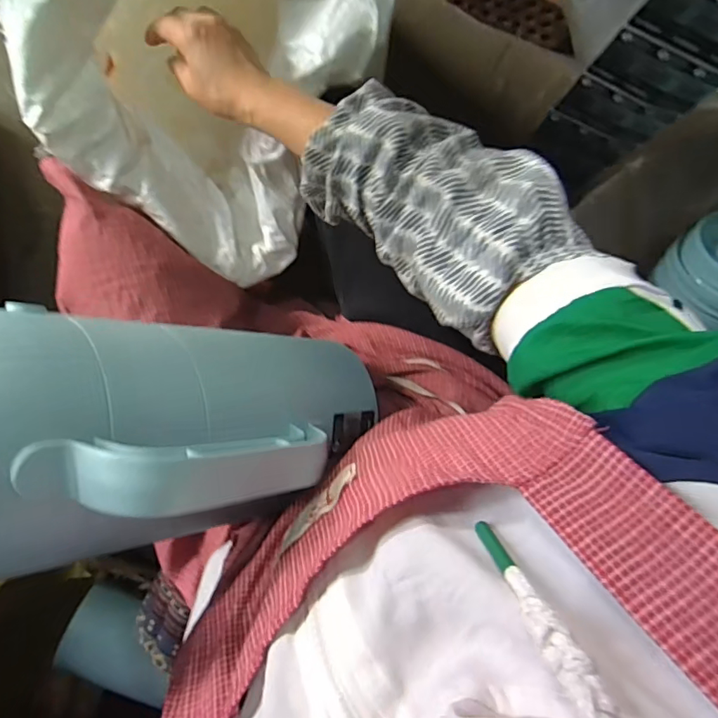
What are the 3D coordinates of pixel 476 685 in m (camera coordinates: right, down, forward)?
(0.038, 0.107, 0.167)

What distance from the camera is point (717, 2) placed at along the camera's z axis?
15.00 inches

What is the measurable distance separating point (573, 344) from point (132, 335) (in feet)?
0.71

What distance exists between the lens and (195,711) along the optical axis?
223 mm

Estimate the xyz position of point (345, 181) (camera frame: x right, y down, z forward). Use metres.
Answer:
(-0.010, -0.124, 0.358)

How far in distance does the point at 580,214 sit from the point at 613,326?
0.42 meters

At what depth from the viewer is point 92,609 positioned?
28.12 inches

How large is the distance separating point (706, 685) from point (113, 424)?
231 millimetres

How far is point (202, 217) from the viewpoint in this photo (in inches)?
19.78

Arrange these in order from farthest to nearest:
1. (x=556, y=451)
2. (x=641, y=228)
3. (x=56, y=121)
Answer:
(x=641, y=228) > (x=56, y=121) > (x=556, y=451)

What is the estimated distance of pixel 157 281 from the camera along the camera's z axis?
0.45 metres

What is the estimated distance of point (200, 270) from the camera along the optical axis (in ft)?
1.62

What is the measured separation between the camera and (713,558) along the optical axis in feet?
0.51

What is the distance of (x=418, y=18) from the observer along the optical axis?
88.1 centimetres

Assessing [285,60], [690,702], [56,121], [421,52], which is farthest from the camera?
[421,52]

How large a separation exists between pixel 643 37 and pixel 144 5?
0.45 meters

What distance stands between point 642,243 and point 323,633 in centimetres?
64.3

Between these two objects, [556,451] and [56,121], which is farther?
[56,121]

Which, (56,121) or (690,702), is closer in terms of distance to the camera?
(690,702)

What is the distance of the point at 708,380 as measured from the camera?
18.8 centimetres

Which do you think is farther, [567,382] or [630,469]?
[567,382]

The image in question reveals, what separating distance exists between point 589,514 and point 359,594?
0.09 meters

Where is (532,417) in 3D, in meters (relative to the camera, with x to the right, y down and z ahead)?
(0.075, 0.026, 0.225)
